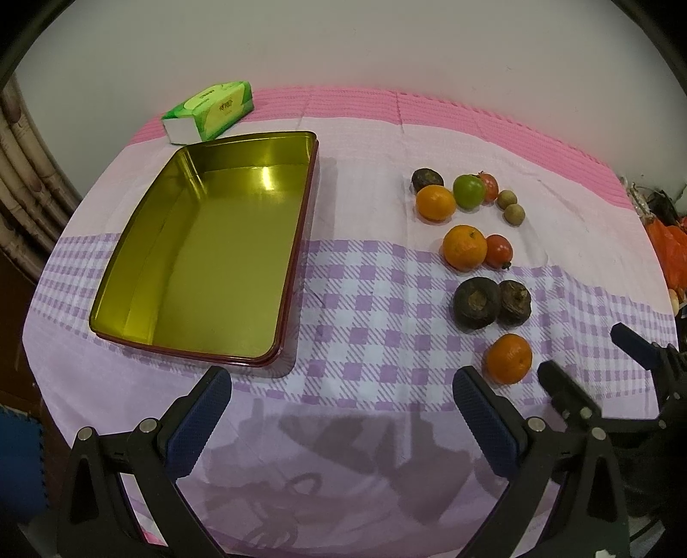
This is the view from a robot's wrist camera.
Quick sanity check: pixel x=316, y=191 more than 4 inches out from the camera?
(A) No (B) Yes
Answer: B
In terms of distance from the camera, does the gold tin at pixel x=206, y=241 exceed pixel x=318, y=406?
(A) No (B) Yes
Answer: B
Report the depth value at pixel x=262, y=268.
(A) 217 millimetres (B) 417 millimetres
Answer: A
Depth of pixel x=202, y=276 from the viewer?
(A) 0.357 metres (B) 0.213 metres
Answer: B
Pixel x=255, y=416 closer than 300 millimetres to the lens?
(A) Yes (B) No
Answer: A
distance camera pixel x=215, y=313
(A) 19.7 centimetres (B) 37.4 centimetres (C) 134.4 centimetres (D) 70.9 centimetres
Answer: A
